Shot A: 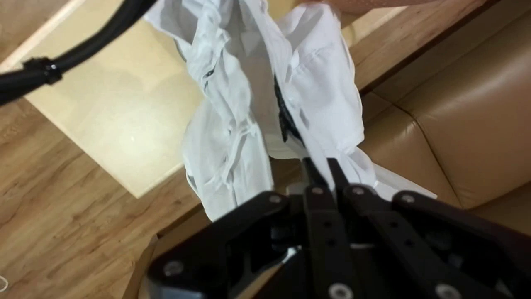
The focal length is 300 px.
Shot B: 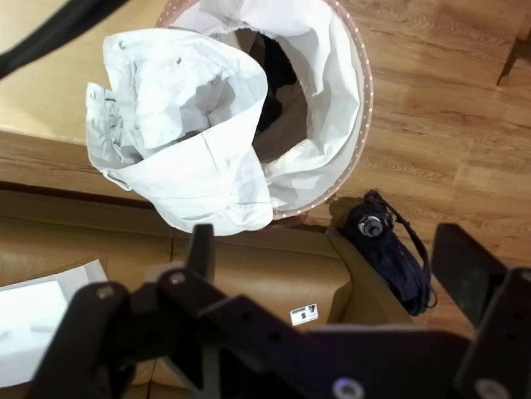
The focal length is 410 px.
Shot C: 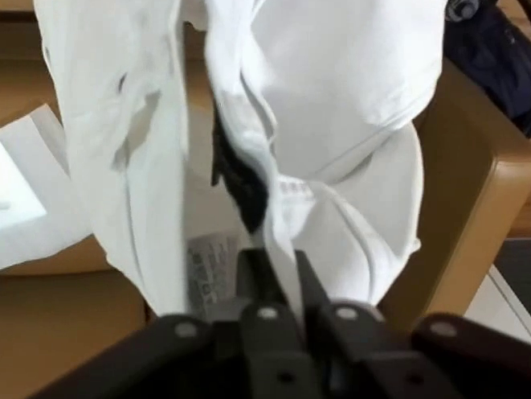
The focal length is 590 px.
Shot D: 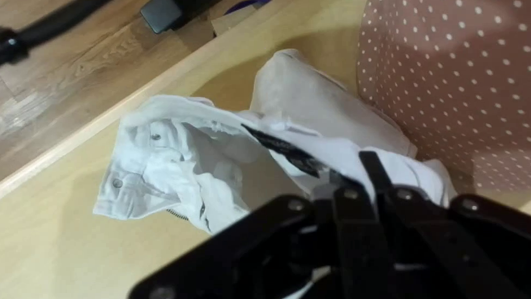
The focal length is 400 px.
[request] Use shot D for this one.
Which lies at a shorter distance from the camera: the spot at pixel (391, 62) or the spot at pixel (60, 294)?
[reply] The spot at pixel (391, 62).
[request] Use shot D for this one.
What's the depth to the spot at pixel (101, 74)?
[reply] 98.0 cm.
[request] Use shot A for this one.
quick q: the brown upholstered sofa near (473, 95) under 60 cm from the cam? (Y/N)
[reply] N.
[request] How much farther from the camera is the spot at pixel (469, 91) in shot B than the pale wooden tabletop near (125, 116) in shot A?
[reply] 78.6 cm.
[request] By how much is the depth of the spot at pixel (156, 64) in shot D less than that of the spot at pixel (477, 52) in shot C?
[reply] 35.0 cm.
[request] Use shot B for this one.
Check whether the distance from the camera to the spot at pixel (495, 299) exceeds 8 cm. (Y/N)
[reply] Y.
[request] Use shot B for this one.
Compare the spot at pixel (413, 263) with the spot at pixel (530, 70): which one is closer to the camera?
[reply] The spot at pixel (413, 263).
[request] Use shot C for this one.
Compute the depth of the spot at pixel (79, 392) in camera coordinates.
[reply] 9.5 cm.
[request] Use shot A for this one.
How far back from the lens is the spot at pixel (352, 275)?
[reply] 7.4 cm.
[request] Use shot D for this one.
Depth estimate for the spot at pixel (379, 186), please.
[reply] 13.8 cm.
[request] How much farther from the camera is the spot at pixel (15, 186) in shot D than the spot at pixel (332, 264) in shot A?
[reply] 44.9 cm.
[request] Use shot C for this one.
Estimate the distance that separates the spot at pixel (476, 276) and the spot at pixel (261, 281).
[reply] 103.6 cm.
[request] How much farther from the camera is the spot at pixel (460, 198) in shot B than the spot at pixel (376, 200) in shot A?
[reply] 162.6 cm.
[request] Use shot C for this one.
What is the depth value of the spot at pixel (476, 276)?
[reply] 111.1 cm.
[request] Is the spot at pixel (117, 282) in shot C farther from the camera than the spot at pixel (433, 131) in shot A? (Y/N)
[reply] Y.
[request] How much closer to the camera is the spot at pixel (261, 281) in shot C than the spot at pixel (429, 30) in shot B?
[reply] 132.2 cm.
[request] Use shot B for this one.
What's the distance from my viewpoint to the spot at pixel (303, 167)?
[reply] 67.4 cm.
